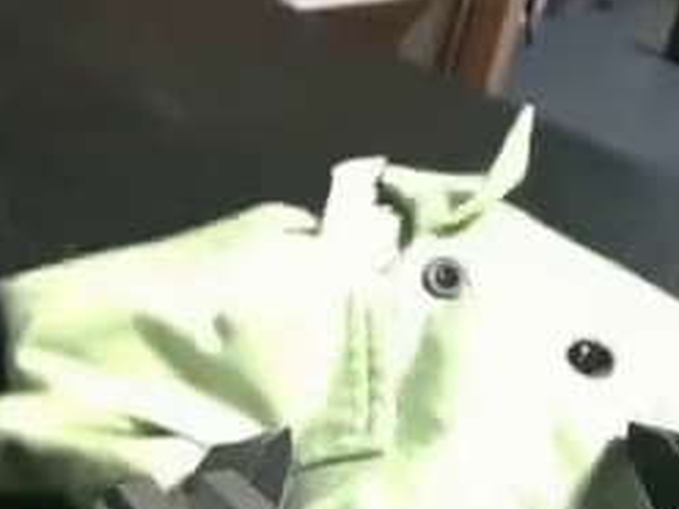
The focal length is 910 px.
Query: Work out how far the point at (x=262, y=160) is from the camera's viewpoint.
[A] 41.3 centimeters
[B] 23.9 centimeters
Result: A
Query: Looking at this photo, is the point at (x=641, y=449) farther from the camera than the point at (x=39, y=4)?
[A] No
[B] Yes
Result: A
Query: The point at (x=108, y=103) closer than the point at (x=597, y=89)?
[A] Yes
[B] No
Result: A
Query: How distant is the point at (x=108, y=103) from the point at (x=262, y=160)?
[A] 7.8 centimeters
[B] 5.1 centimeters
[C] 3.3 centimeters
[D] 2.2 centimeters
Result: A
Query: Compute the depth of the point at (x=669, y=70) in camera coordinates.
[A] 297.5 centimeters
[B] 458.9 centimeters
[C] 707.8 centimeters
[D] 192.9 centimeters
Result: B
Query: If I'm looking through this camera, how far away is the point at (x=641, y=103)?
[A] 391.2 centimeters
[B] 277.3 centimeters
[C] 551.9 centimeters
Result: A
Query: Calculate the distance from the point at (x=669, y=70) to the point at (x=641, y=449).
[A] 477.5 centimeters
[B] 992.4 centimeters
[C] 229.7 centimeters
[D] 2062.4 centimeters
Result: A
